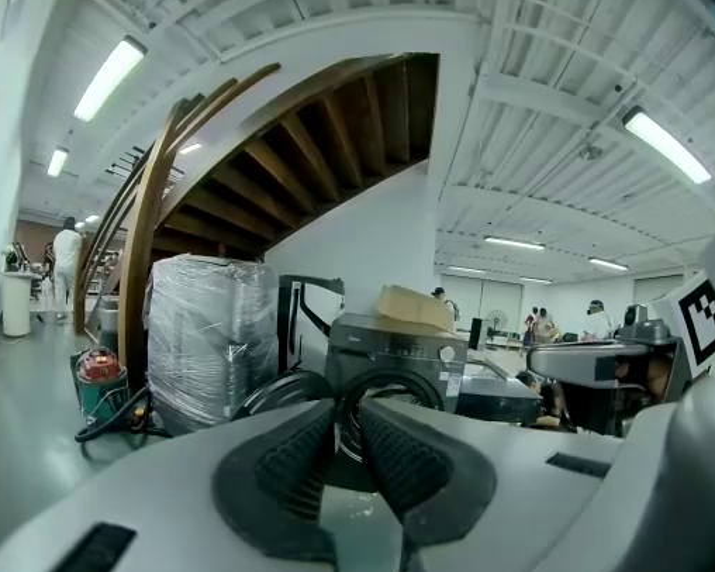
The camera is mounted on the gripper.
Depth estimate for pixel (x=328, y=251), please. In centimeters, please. 217 centimetres
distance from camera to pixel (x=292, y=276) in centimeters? 170 centimetres
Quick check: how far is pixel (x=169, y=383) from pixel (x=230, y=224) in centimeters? 141 centimetres
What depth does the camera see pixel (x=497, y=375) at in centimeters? 127 centimetres
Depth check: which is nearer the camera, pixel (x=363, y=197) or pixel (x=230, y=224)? Pixel (x=230, y=224)
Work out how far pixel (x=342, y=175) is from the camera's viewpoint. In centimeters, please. 189 centimetres
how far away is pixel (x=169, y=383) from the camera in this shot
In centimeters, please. 81 centimetres
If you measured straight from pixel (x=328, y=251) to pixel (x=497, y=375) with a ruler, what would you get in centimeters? 184 centimetres
